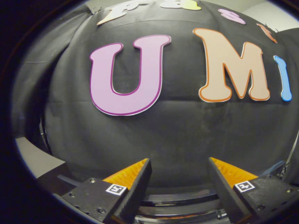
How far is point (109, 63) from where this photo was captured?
33.3 centimetres

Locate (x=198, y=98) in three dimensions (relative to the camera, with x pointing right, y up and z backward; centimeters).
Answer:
(13.5, 4.4, -29.3)

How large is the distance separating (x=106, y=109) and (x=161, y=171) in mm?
285

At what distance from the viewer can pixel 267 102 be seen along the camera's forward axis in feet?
0.818

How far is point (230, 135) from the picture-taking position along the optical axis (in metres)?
0.285

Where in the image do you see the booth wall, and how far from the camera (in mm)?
(177, 138), 313 mm

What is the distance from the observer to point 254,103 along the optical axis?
10.32 inches

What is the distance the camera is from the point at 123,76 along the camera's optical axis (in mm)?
327

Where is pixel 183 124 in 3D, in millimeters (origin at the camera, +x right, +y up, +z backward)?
(95, -40, -306)

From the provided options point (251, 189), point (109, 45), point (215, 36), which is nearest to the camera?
point (251, 189)

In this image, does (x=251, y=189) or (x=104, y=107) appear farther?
(x=104, y=107)

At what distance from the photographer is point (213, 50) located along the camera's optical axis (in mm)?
264

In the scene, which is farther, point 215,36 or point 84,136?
point 84,136

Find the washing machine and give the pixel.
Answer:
(177, 202)

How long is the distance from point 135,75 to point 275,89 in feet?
1.815

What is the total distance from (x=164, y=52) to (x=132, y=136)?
0.304 meters

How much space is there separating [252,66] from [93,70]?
1.861ft

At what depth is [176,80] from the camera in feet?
0.984

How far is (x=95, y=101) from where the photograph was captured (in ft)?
1.142
